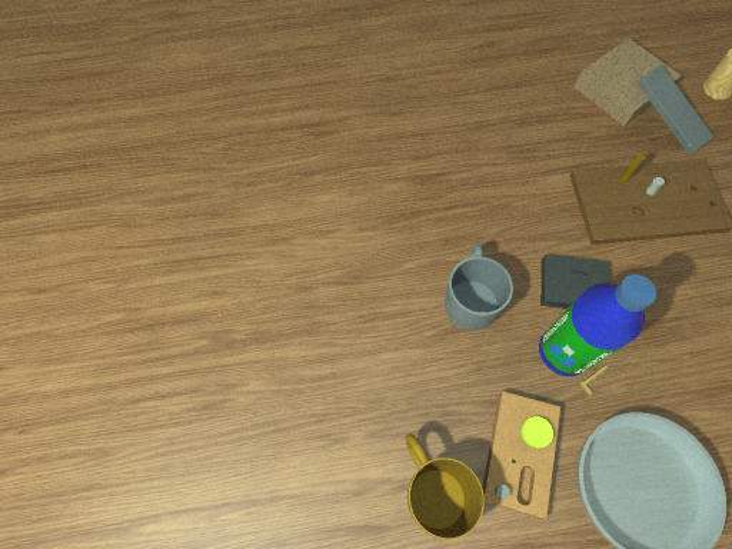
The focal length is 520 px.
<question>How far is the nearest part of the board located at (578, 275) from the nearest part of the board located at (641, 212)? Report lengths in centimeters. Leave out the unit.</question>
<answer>3</answer>
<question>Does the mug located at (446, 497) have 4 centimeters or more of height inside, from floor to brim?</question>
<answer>yes</answer>
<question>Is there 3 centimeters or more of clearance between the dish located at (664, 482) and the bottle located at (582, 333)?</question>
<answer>yes</answer>
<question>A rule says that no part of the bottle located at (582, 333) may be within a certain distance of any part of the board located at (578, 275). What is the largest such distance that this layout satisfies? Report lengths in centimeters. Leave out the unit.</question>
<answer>2</answer>
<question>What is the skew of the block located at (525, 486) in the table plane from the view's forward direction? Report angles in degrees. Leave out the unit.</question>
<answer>17</answer>
